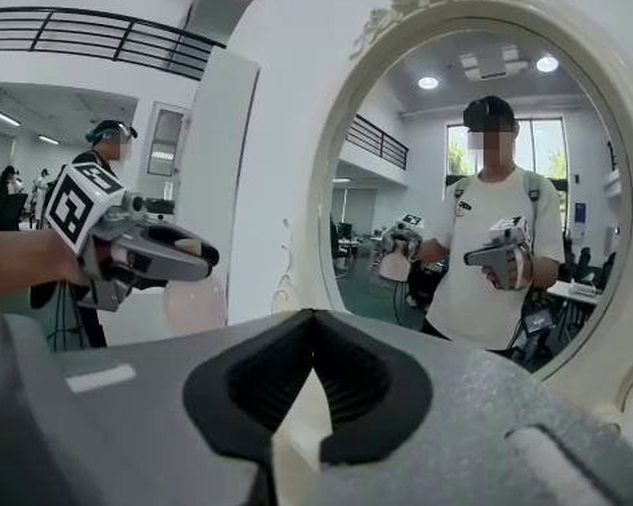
Prompt: Find the depth of the pink bottle at (x=196, y=303). Use centimeters. Return JSON.
Response: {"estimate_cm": 20.5}

Prompt: How much extra depth does the point at (x=350, y=28) have over the point at (x=184, y=262)? Use centimeters. Return JSON.
Response: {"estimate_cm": 7.3}

Prompt: whats closer to the camera the point at (x=191, y=258) or the point at (x=229, y=116)
Return JSON.
Response: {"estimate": "point at (x=191, y=258)"}

Prompt: How much distance lies between the pink bottle at (x=196, y=303) and the point at (x=350, y=28), point to point? Use centimeters. Return JSON.
Response: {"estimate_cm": 55.0}

Prompt: Is the point at (x=246, y=327) nearer the camera than the point at (x=234, y=70) is? Return JSON.
Response: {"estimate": true}

Prompt: How far off is the point at (x=202, y=369) from whoever took this picture? Use centimeters. Return JSON.
Response: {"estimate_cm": 5.7}

Prompt: The point at (x=191, y=258) is how far from the point at (x=184, y=262)? Use centimeters. Return JSON.
Response: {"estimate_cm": 0.9}

